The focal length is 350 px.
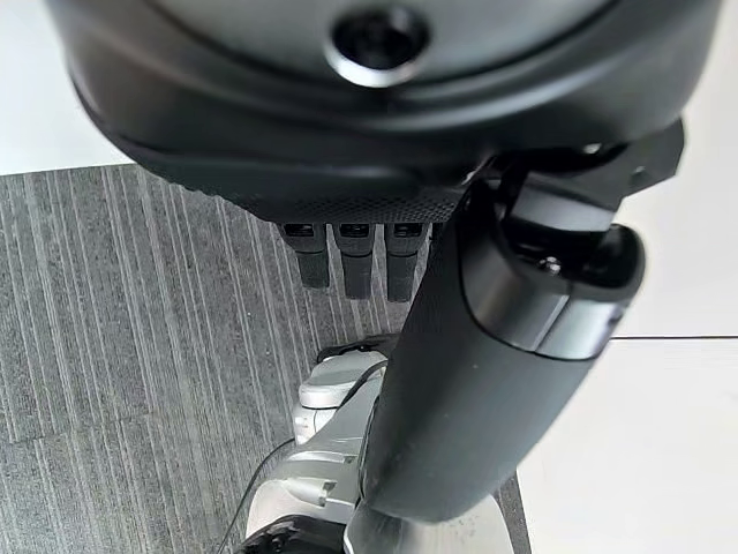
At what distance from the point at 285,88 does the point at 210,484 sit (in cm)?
74.2

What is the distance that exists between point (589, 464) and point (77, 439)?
0.810 meters

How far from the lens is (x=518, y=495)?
0.712m

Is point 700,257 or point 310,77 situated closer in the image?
point 310,77

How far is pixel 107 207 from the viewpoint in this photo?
593 mm

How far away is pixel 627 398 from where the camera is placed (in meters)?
0.436

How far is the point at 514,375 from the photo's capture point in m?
0.067

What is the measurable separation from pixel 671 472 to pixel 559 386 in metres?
0.481

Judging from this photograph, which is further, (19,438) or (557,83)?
(19,438)

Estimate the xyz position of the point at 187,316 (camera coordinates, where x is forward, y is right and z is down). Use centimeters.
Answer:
(61.5, -34.8, 4.5)

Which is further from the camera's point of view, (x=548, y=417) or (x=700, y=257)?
(x=700, y=257)

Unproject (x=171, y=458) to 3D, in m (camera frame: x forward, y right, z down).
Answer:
(0.608, -0.372, 0.289)

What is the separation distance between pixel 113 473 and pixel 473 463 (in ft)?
2.447

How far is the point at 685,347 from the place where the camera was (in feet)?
1.194

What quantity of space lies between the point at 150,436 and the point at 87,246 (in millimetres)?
338

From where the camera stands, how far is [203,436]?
618 millimetres

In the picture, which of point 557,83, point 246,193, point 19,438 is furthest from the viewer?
point 19,438

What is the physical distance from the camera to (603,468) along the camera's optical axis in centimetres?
49.0

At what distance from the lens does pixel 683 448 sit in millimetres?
383

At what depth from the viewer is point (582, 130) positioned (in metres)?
0.052

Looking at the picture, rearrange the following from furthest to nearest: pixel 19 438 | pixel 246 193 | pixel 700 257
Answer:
pixel 19 438 > pixel 700 257 > pixel 246 193

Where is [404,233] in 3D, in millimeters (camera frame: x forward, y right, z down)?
(131, 7, -22)

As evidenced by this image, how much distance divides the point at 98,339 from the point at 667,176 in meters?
0.755
